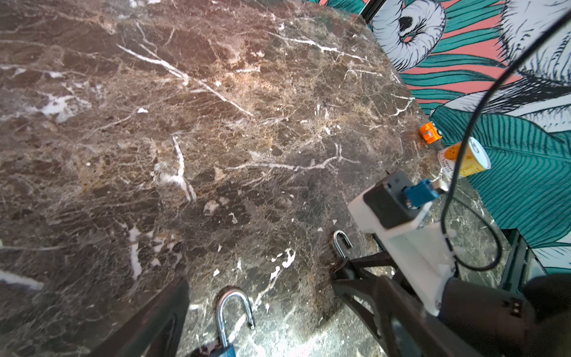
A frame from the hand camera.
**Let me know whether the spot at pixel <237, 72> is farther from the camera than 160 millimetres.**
Yes.

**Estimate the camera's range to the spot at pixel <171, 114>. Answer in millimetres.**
228 millimetres.

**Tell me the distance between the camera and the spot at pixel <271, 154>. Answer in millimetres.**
269 millimetres.

